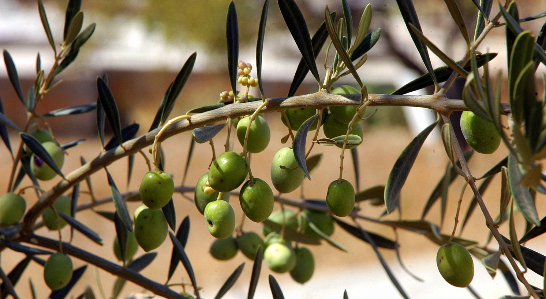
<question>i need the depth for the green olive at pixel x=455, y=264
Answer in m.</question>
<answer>~0.292 metres.</answer>
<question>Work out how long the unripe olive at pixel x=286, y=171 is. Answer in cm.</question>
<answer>~2.3 centimetres.</answer>
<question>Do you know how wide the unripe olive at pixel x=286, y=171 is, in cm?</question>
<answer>~1.7 centimetres.</answer>
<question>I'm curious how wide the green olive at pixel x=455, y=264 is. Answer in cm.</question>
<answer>~1.7 centimetres.</answer>
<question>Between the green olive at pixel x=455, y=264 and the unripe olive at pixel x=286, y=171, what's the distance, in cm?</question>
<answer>~9.5 centimetres.</answer>
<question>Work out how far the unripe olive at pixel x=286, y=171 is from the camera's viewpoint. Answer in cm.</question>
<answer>~31.0 centimetres.</answer>
